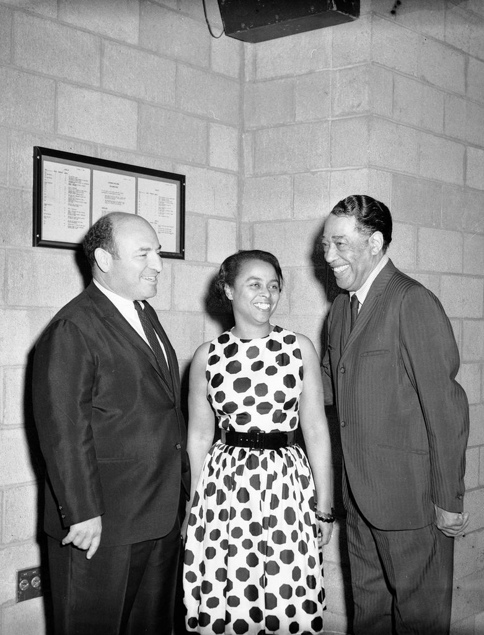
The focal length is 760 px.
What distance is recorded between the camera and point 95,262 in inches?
98.9

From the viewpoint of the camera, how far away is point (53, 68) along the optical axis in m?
2.97

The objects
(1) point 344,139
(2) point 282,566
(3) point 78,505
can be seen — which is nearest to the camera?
(3) point 78,505

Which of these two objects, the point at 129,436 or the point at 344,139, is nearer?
the point at 129,436

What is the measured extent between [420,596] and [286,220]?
1801mm

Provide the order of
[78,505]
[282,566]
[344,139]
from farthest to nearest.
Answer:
[344,139] → [282,566] → [78,505]

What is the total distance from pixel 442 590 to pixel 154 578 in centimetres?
95

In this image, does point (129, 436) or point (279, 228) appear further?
point (279, 228)

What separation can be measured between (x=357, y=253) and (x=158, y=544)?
3.87ft

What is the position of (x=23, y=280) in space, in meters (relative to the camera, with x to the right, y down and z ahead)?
(-0.82, -0.14, 2.87)

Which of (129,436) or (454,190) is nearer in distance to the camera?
(129,436)

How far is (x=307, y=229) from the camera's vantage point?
352 cm

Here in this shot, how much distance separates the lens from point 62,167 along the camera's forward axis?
117 inches

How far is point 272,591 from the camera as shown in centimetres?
262

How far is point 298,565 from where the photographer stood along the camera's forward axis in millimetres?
2641

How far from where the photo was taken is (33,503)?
294 centimetres

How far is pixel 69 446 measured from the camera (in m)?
2.22

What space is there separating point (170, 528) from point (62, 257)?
115 cm

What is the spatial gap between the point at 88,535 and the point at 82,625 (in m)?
0.31

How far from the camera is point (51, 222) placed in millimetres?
2943

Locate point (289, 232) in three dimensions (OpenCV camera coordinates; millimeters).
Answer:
(223, -403, 3590)

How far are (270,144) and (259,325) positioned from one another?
1.24 metres

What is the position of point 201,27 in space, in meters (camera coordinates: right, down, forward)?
(-0.19, -1.36, 3.57)
